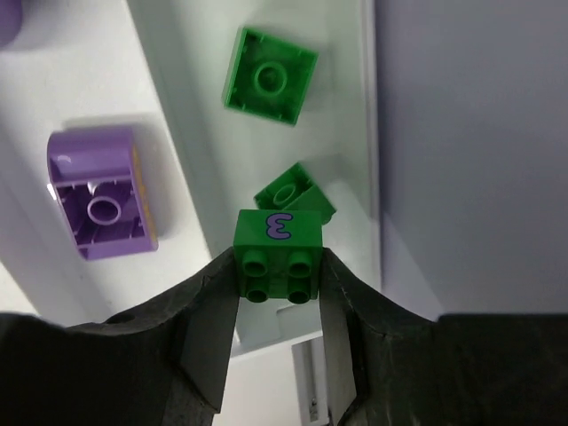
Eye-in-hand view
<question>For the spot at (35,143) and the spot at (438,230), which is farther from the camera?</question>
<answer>The spot at (35,143)</answer>
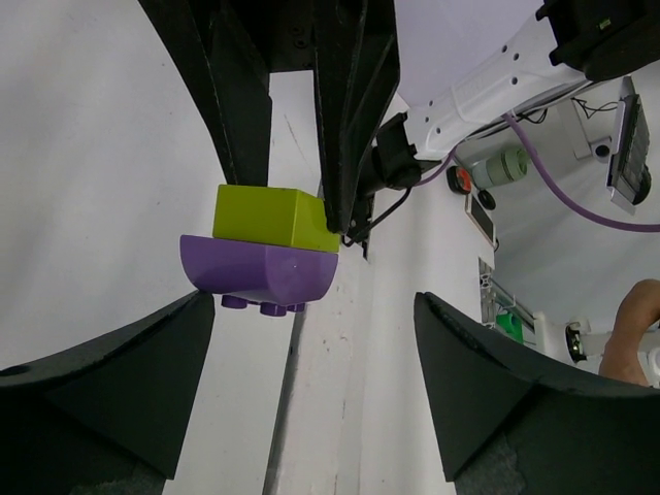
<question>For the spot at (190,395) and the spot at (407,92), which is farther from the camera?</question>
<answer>The spot at (407,92)</answer>
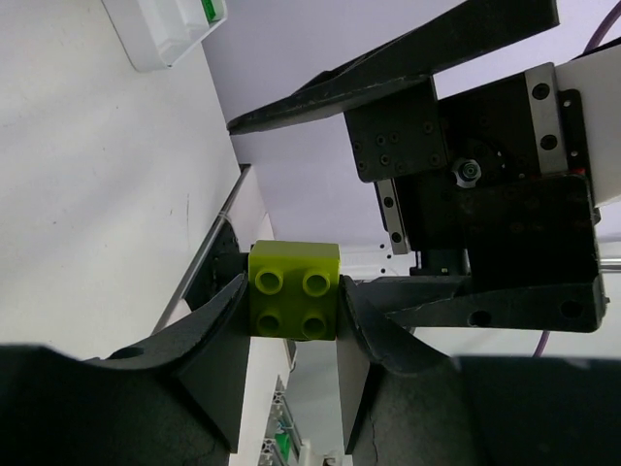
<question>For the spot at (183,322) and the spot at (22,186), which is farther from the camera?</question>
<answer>The spot at (22,186)</answer>
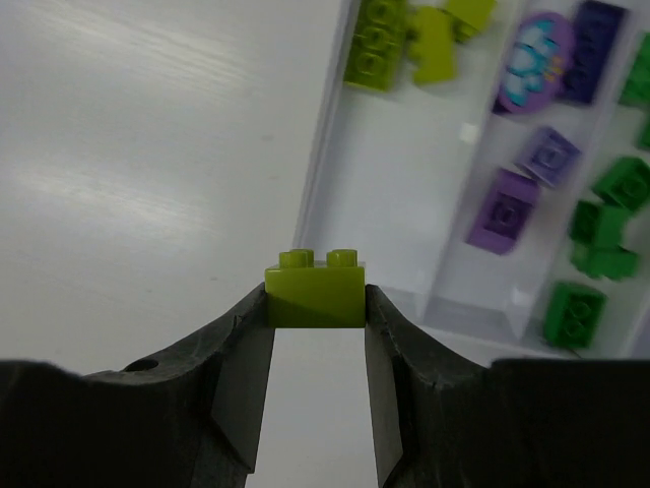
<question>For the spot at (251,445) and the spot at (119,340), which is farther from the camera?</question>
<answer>The spot at (119,340)</answer>
